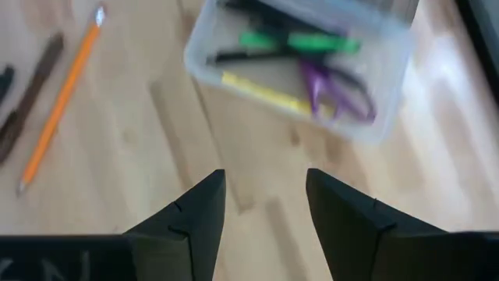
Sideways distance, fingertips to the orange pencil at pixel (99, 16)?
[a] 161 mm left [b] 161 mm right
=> a
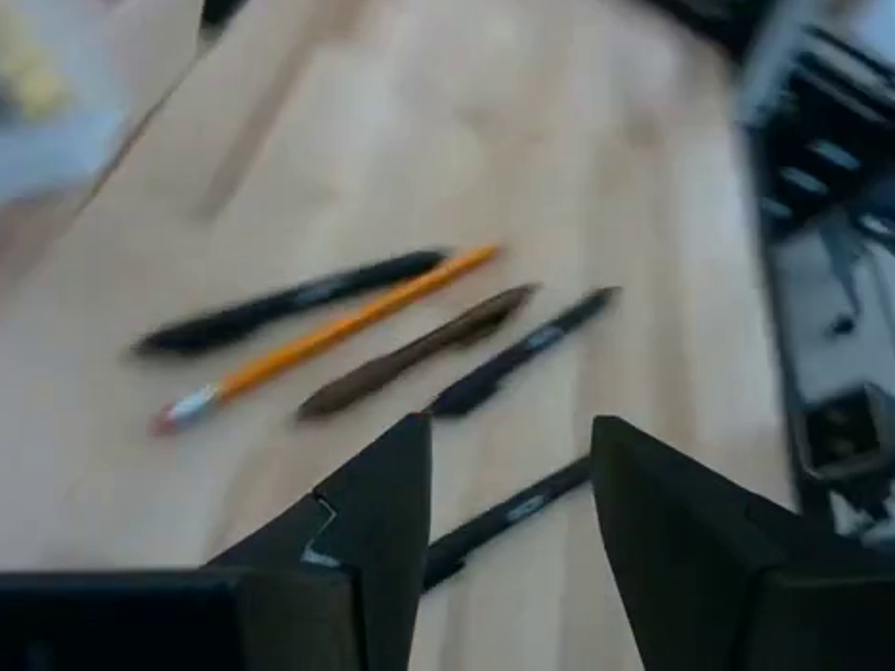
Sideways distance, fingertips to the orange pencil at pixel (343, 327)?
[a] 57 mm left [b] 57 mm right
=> a
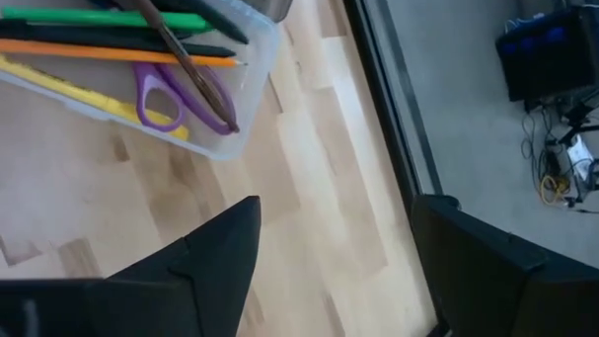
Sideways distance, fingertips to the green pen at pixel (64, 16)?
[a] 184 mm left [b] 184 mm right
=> a
